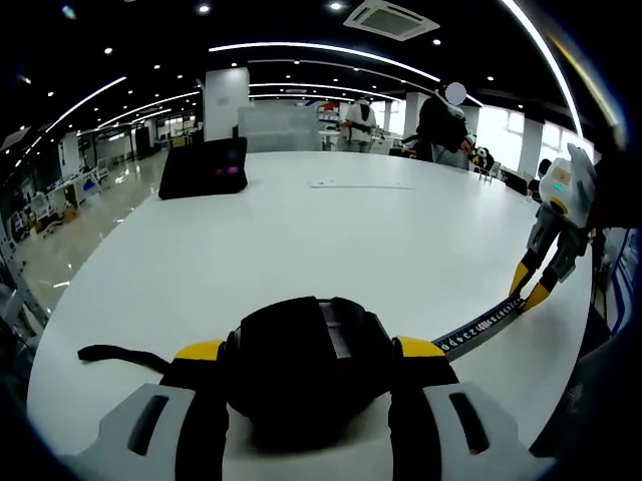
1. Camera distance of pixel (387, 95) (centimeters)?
About 511.5 cm.
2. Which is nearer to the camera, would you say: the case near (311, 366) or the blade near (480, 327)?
Closer: the case
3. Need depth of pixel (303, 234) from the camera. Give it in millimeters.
Approximately 309 mm.
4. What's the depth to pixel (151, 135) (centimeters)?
Roughly 407.2 cm.
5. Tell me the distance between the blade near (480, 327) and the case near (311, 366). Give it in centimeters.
I'd say 19.5 cm.
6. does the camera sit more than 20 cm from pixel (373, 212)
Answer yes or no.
yes
